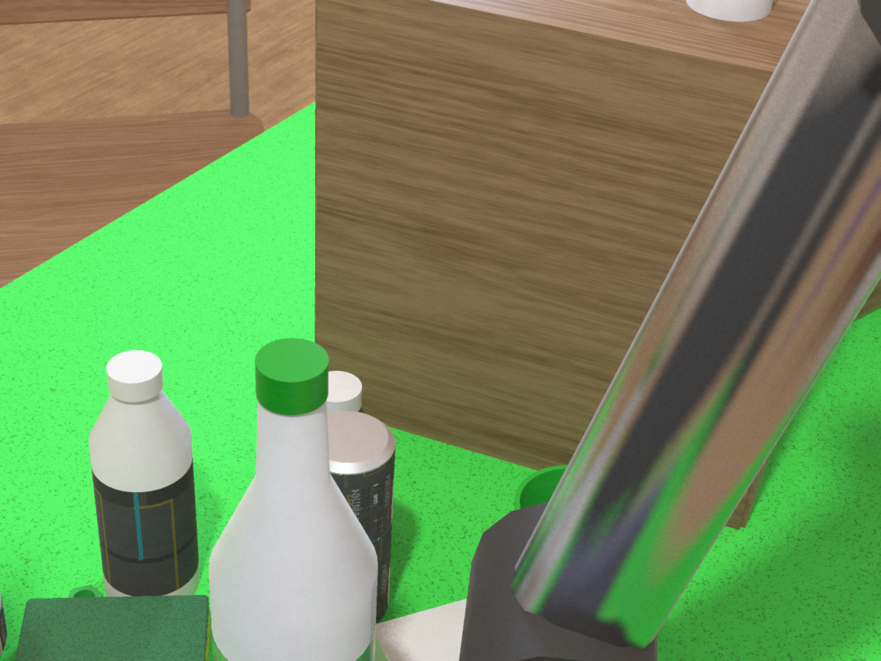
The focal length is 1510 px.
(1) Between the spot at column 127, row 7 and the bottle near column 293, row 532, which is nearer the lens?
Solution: The bottle near column 293, row 532
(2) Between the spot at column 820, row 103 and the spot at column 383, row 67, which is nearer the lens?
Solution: The spot at column 820, row 103
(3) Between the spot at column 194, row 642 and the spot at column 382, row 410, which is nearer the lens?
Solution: The spot at column 194, row 642
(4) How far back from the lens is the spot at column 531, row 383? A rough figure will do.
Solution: 0.99 m
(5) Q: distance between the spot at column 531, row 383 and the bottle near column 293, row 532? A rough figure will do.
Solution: 0.37 m
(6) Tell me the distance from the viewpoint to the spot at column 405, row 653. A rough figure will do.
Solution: 0.86 m
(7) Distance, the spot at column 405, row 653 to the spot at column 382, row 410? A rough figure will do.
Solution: 0.23 m
